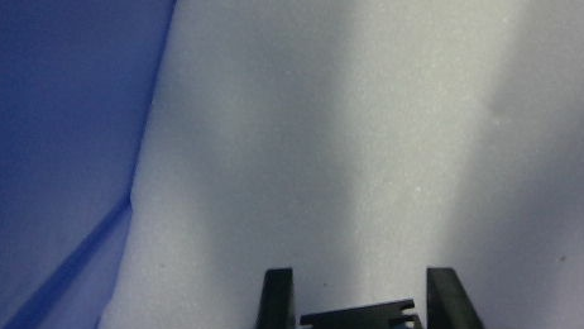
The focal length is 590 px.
In its own frame, the gripper should go toward the white foam at pixel (441, 56) by 2.6 cm to the right and 6.7 cm up.
In the gripper's forward direction, the gap from the tips to the white foam at pixel (441, 56) measures 2.8 cm.
